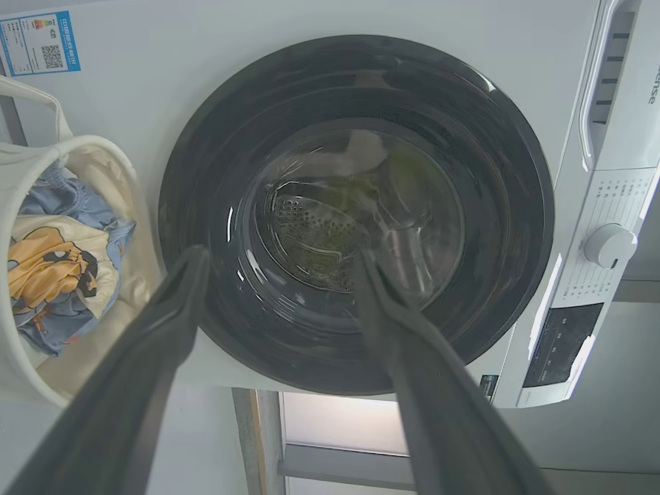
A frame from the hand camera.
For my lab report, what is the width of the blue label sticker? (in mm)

My estimate is 66 mm.

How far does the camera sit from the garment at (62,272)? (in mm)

It's roughly 376 mm from the lens.

